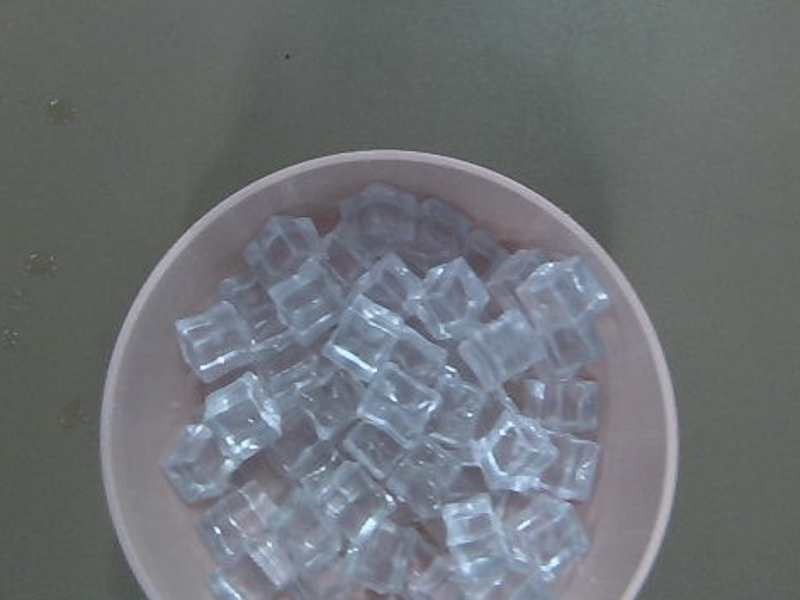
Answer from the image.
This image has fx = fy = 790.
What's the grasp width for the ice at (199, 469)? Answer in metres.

The ice at (199, 469): about 0.022m.

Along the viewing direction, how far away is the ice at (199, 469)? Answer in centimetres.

The depth is 31.0cm.

